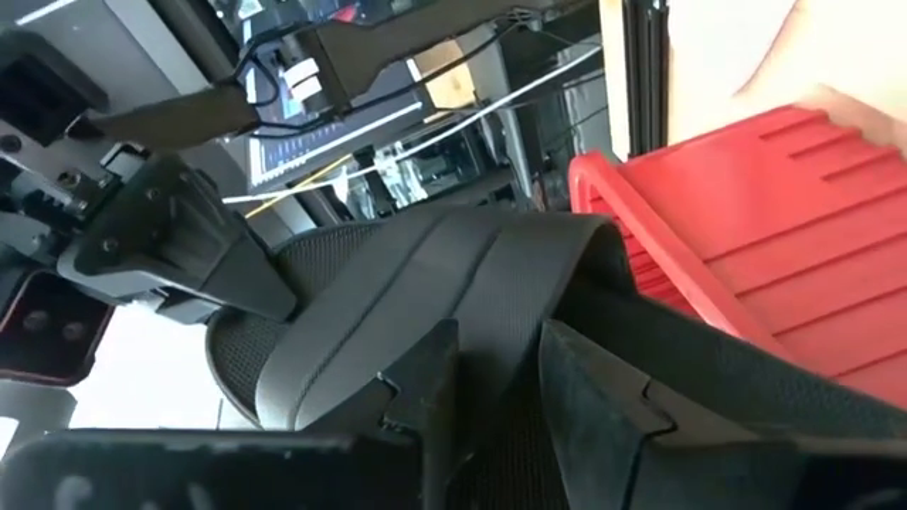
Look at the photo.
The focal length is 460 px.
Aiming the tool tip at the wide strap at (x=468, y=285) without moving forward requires 0.7cm left and 0.7cm up.
